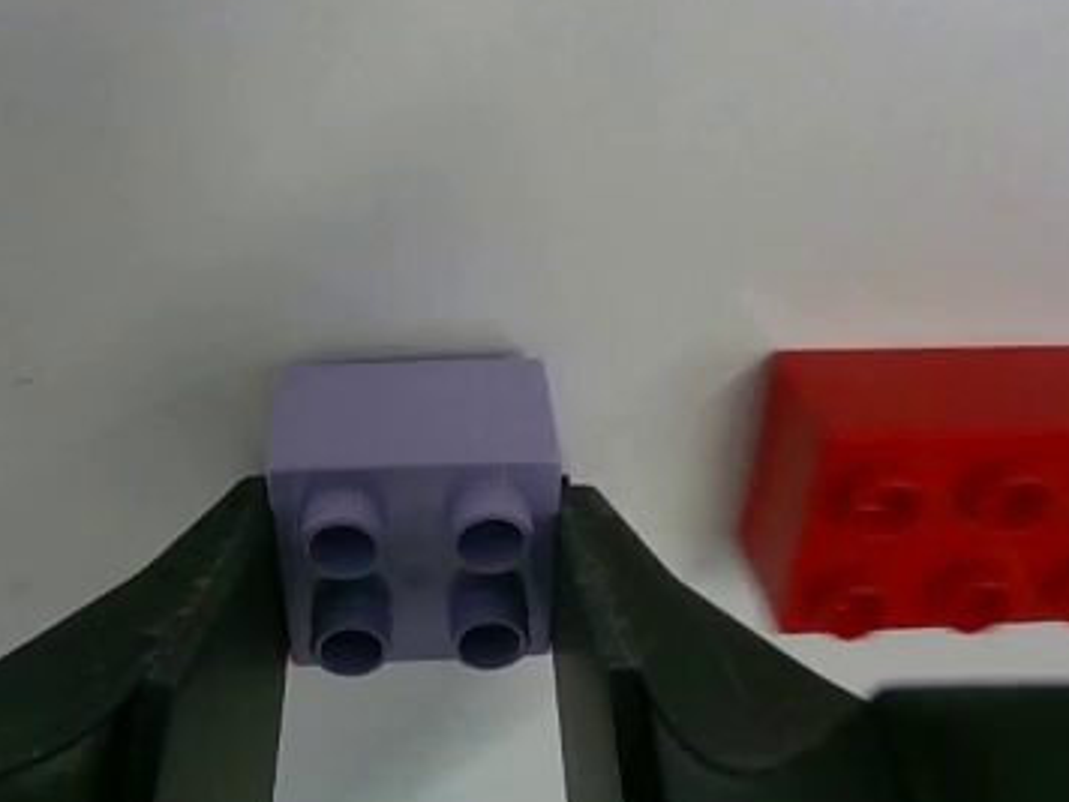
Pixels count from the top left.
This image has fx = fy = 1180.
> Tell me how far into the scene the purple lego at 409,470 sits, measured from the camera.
0.126m.
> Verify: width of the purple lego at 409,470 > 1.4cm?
Yes.
